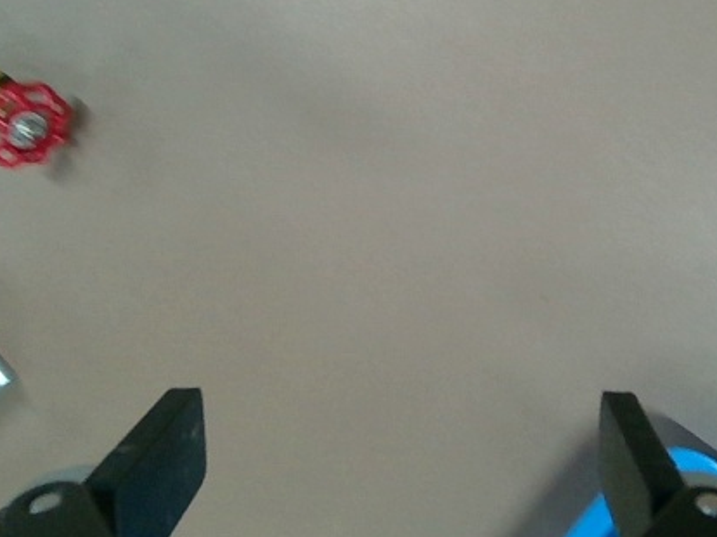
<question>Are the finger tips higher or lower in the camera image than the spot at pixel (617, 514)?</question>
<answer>higher</answer>
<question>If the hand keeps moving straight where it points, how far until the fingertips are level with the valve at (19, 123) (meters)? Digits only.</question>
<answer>0.210</answer>
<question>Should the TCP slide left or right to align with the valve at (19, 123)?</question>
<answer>left</answer>
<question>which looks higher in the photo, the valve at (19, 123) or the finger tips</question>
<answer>the valve at (19, 123)</answer>
